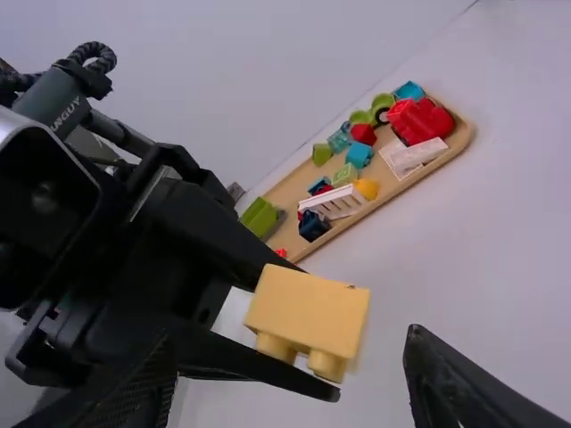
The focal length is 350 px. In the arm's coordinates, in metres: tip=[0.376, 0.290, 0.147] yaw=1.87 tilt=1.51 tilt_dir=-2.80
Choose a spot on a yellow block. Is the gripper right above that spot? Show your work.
Yellow block: at (300, 312)
Where the gripper would land: (289, 346)
Gap right in the picture ≈ 0.006 m
Gap up in the picture ≈ 0.006 m
Picture right, in the arm's axes = (cos(yaw), sin(yaw)) = (cos(1.87), sin(1.87)) = (-0.295, 0.956)
Picture up, in the arm's axes = (-sin(yaw), cos(yaw)) = (-0.956, -0.295)
Move = gap right * picture right + gap up * picture up = 0.006 * (-0.295, 0.956) + 0.006 * (-0.956, -0.295) = (-0.008, 0.004) m
Target = tip + move = (0.376, 0.290) + (-0.008, 0.004) = (0.368, 0.294) m
Length of the move = sqrt((-0.008)^2 + 0.004^2) = 0.009 m
Lined up (within 0.02 m)? 0.009 < 0.02, so yes
